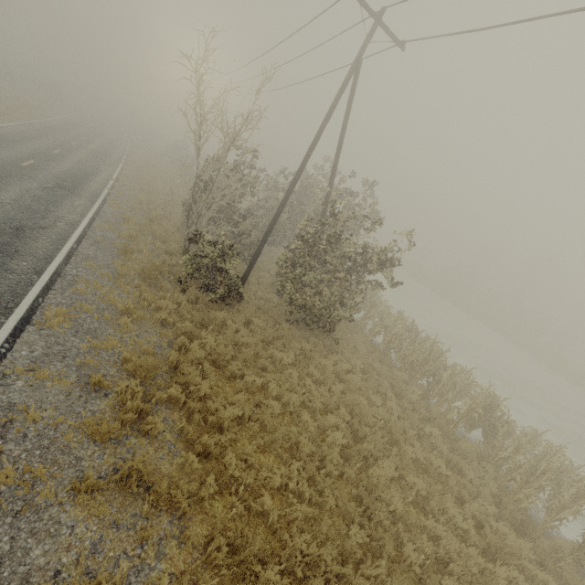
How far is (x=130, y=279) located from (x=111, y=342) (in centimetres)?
387

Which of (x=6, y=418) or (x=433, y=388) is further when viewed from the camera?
(x=433, y=388)

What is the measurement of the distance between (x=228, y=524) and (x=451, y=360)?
1901 centimetres

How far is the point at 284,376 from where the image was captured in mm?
9375

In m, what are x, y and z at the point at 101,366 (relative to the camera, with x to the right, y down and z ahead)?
(-4.46, 1.71, 6.81)

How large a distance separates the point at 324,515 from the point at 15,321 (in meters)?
8.08

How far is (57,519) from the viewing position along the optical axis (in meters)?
4.20

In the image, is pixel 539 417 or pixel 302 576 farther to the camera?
pixel 539 417

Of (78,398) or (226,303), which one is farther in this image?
(226,303)

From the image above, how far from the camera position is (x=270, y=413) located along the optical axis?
7848mm

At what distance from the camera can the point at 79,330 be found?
7.46 m

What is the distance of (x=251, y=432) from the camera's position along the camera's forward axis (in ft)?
22.7

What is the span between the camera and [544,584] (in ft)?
21.4

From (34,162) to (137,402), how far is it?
59.1 ft

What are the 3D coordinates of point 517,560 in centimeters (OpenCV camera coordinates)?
(519, 618, 674)

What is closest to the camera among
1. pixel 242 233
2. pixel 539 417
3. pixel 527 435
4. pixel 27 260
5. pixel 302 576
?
pixel 302 576

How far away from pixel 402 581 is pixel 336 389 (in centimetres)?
488

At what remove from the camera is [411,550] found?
5.80 meters

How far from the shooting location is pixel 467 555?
6430 mm

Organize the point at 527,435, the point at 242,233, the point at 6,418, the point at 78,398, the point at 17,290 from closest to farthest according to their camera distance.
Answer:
the point at 6,418 < the point at 78,398 < the point at 17,290 < the point at 527,435 < the point at 242,233

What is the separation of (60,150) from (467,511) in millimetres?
29789

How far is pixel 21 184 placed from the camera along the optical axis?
13.1m

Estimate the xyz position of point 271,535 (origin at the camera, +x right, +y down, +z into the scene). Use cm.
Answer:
(-40, 450, 542)
